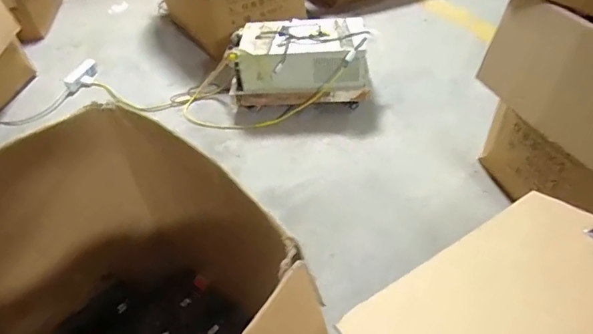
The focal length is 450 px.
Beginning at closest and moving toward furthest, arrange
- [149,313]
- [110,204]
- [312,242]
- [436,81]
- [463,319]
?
1. [463,319]
2. [110,204]
3. [149,313]
4. [312,242]
5. [436,81]

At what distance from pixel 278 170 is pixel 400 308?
0.76m

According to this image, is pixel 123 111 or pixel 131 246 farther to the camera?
pixel 131 246

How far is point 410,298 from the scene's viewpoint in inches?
23.94

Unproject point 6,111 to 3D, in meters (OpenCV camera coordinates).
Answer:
(-1.133, -0.218, 1.740)

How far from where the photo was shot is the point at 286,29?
1479 millimetres

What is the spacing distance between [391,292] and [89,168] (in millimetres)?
543

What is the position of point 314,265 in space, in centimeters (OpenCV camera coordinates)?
(4.4, 23.3, 105.5)

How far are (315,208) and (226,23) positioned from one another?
0.92 meters

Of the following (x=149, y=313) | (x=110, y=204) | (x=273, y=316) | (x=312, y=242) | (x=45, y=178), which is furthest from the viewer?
(x=312, y=242)

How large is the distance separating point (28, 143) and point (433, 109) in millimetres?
1148

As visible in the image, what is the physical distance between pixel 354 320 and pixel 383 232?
57.6 centimetres

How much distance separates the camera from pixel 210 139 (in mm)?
1403

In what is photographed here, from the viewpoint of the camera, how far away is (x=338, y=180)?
126.7 centimetres

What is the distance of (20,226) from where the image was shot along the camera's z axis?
0.73 m

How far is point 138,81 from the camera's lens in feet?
5.68

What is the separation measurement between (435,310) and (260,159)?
0.85 metres

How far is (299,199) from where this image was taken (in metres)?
1.21

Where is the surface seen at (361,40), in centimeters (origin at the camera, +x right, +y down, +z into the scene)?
(20.5, -39.8, 140.2)

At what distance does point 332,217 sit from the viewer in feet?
3.85

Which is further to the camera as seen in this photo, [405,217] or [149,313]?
[405,217]

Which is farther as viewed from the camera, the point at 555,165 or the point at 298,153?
the point at 298,153

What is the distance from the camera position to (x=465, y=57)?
158.1 centimetres
